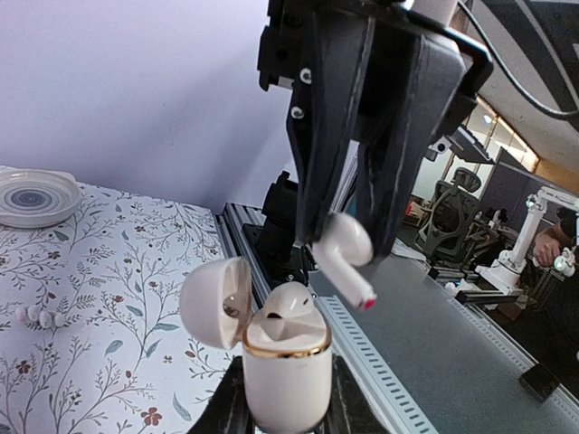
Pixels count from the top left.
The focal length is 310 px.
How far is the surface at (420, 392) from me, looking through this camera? 32.6 cm
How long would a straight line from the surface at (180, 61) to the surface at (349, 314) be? 56.8 cm
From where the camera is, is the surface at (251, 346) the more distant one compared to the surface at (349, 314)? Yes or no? no
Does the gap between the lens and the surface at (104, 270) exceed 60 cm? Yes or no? no
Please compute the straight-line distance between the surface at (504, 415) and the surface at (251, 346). 48.2 cm
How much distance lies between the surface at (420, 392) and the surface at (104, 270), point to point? 43.3 cm
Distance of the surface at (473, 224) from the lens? 269.8 cm
